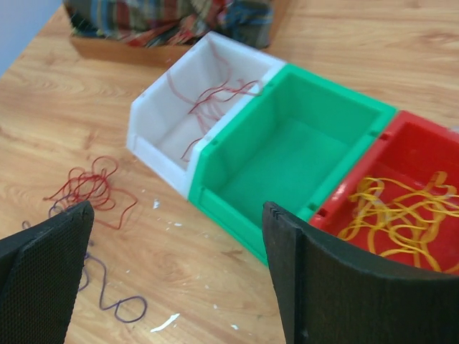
L/R of the white bin at pixel <154, 136> w.r.t. gripper ... Left
the green bin at pixel <319, 108> forward separation from the jaw tips along the gripper's axis ... 18.9 centimeters
jaw tips to the red bin at pixel <434, 143> forward along the gripper's pointing direction ... 10.5 centimeters
the green bin at pixel <319, 108> side relative to gripper (left/right) ... Right
fingertip-to-red bin at pixel <434, 143> lateral offset ... 21.4 centimeters to the right
